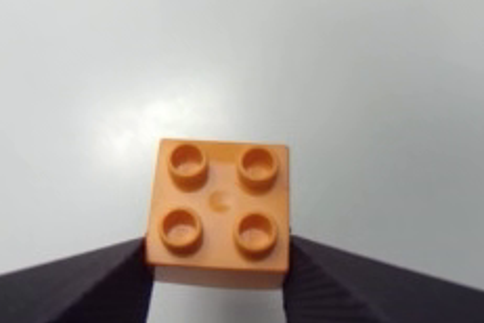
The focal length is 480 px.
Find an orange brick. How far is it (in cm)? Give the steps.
Position in the image: (218, 229)
Edges: (151, 202), (287, 209)
Span in pixels = √((287 - 151)² + (209 - 202)²) = 136 px
Actual span ≈ 3.0 cm
Depth = focal length × actual span / span in pixels = 480 × 3.0 / 136 = 10.6 cm
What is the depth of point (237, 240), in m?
0.10
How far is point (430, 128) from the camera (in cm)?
18.1
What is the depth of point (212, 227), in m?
0.10
